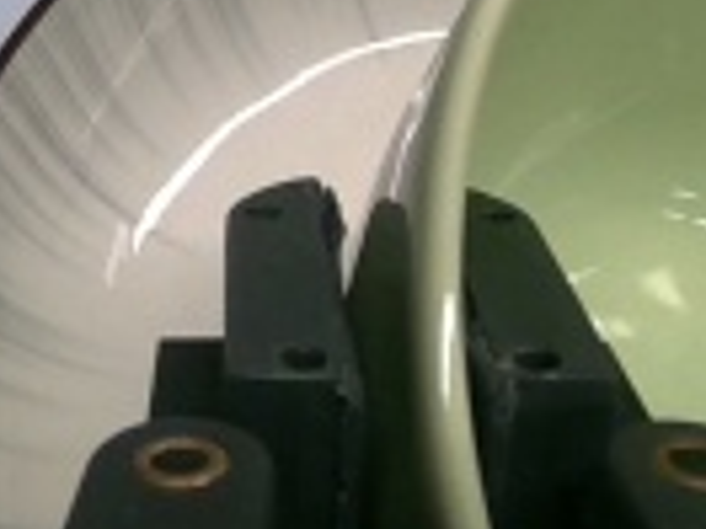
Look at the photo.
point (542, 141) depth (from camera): 0.15 meters
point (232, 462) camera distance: 0.07 meters
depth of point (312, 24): 0.17 meters
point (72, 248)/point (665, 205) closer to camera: point (72, 248)
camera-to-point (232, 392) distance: 0.08 meters
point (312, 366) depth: 0.08 meters
